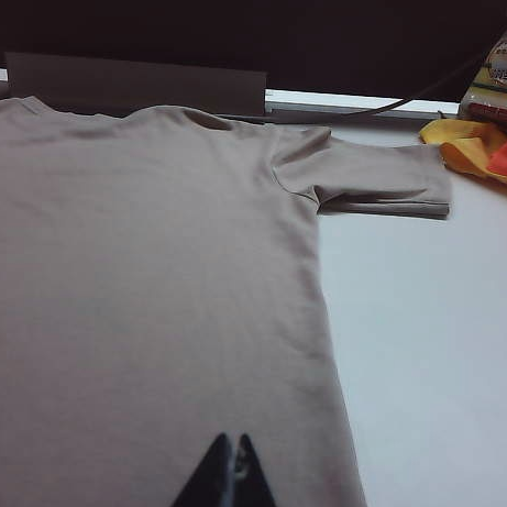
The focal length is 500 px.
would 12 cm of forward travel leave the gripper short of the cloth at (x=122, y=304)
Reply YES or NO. YES
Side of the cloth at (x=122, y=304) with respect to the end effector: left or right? left
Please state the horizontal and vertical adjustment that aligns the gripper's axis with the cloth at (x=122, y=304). 10.0 cm to the left, 12.6 cm down
